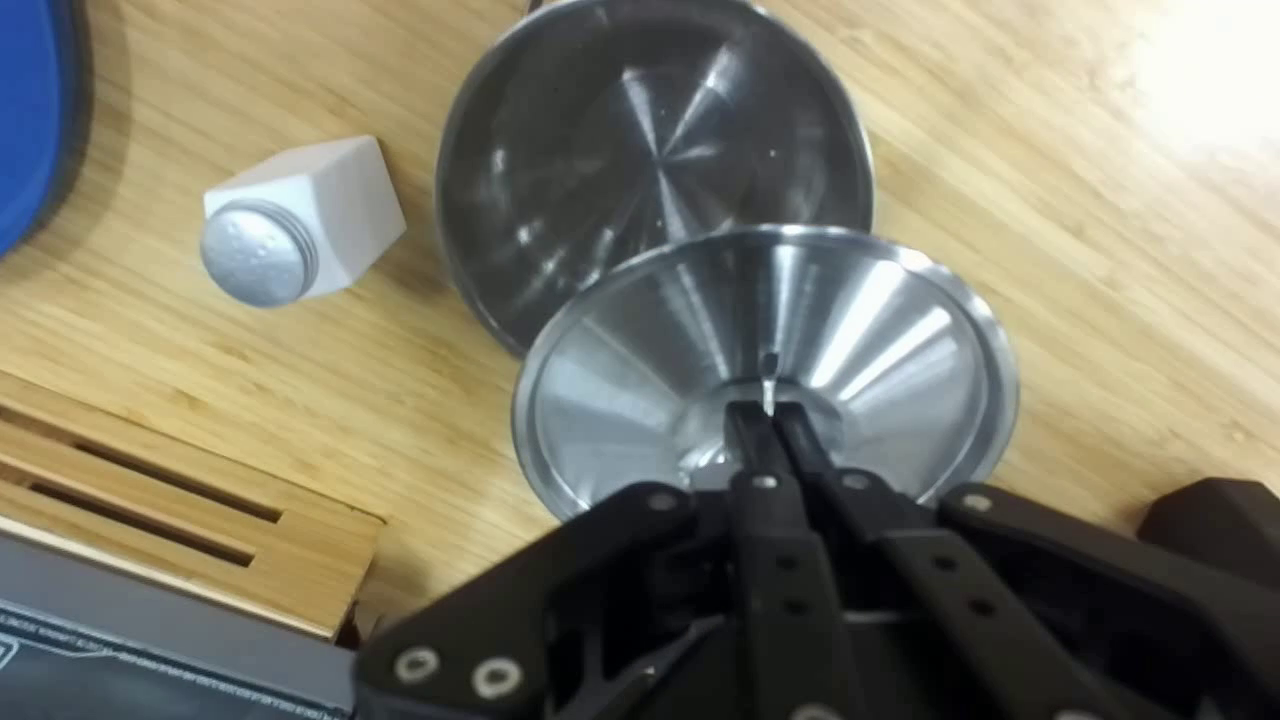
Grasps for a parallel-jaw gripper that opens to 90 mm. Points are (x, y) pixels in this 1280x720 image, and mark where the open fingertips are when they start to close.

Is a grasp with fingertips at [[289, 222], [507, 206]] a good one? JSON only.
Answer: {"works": false, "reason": "finger_hits_object"}

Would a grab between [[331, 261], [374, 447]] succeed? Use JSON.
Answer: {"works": false, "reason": "finger_hits_object"}

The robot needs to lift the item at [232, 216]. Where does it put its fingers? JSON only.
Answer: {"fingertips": [[217, 132], [378, 301]]}

